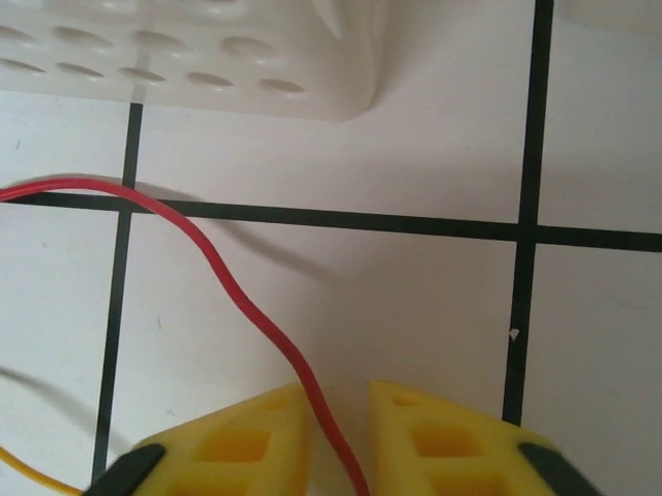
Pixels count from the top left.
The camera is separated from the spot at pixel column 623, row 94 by 3.4 inches.
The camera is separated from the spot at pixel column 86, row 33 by 2.5 inches.
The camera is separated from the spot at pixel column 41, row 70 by 3.6 inches.
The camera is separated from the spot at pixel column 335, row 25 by 2.2 inches.
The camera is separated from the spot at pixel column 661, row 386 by 3.3 inches.
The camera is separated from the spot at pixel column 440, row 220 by 3.6 inches.
